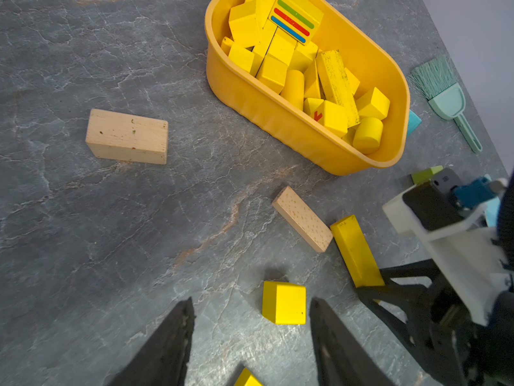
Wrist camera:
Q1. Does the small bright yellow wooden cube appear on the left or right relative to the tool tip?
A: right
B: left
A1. A

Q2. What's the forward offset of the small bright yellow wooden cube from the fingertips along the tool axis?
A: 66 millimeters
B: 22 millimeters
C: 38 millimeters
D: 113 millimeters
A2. A

